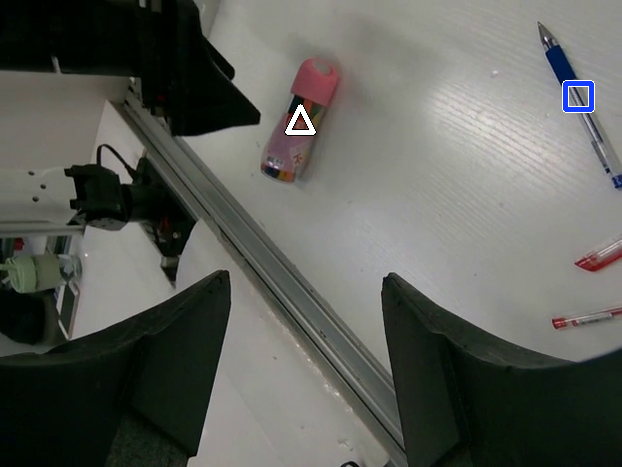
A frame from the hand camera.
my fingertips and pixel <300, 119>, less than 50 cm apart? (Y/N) Y
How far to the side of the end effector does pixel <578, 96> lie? right by 19.1 cm
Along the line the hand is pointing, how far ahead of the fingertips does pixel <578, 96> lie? 16.8 cm
